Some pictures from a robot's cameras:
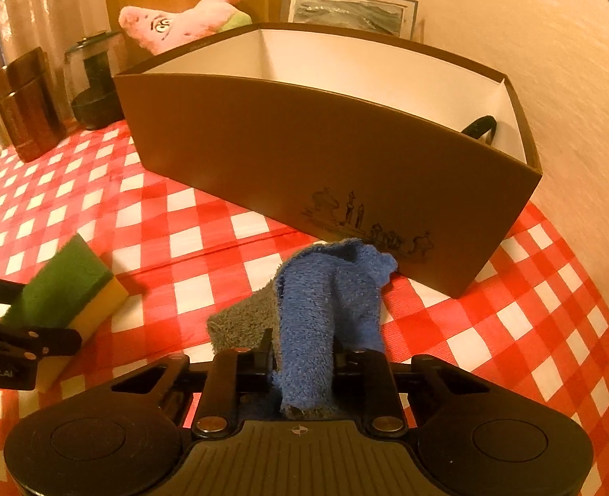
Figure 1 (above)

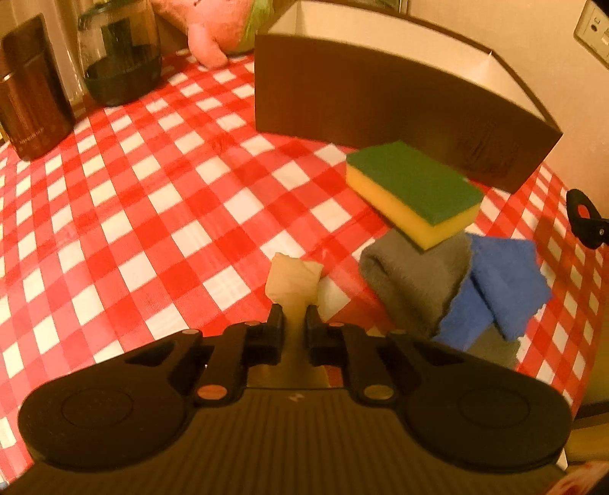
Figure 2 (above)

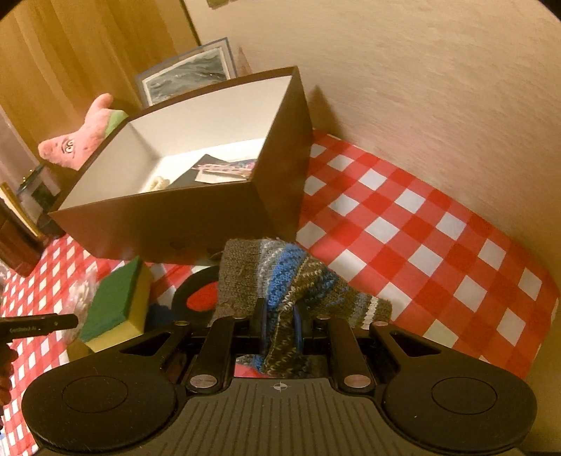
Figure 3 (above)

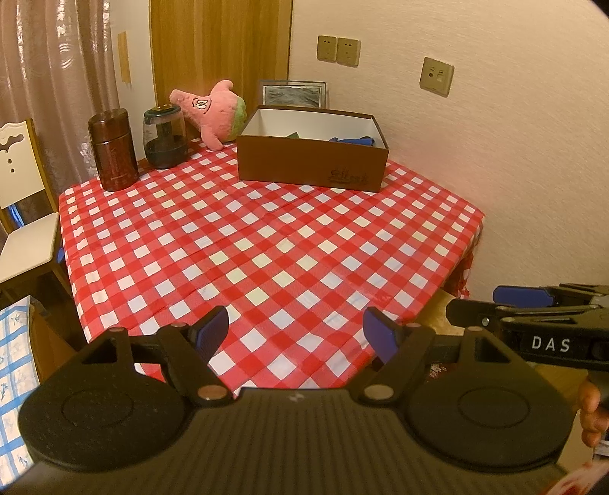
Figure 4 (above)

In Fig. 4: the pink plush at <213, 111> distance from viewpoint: 28 inches.
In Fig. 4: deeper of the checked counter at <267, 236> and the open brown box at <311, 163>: The open brown box.
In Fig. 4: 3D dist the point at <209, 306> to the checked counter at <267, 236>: 7 inches.
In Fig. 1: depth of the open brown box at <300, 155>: 7 inches.
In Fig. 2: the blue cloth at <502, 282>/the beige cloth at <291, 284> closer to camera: The beige cloth.
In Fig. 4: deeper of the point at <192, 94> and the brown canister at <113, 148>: The point at <192, 94>.
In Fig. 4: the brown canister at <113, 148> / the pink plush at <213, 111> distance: 12 inches.
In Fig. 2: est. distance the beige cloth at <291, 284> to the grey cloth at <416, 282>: 4 inches.
